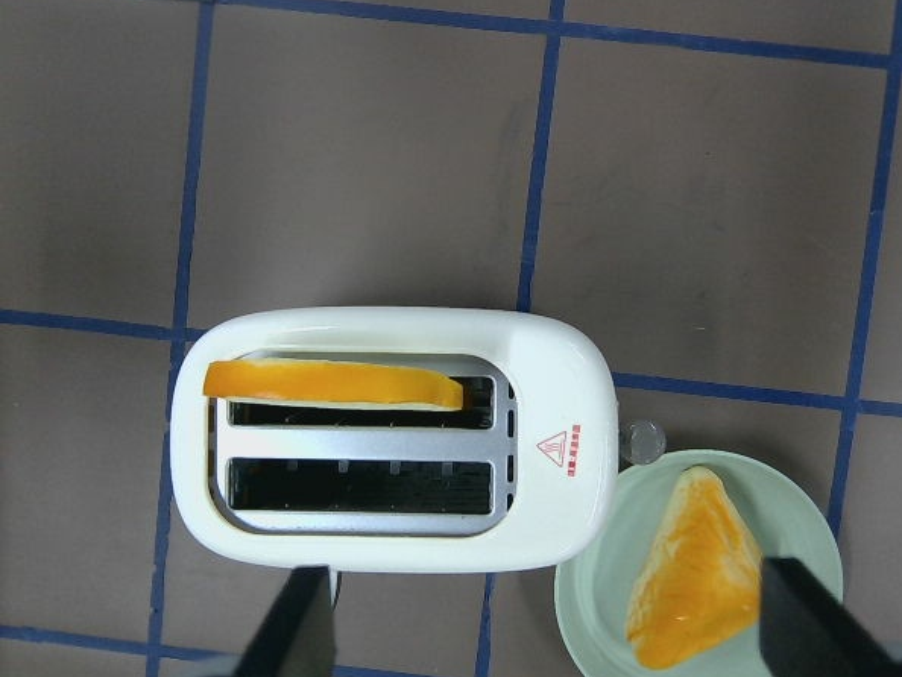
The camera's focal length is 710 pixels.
If the gripper were to line up with the small grey knob at pixel <644, 439>, would it shift left or right? Right
tcp to the small grey knob at pixel <644, 439> along the approach axis, how far
Report lengths in centimeters. 20.4 cm
